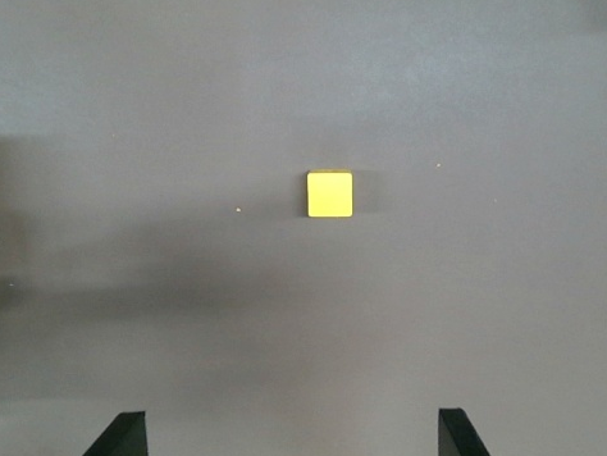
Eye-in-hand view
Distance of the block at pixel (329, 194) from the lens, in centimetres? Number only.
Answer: 56
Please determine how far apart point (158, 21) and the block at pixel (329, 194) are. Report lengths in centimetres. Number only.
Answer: 28
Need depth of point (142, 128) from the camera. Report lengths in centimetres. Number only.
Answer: 60
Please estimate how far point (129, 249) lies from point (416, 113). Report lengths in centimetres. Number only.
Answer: 39
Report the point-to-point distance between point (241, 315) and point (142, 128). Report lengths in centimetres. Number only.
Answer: 26
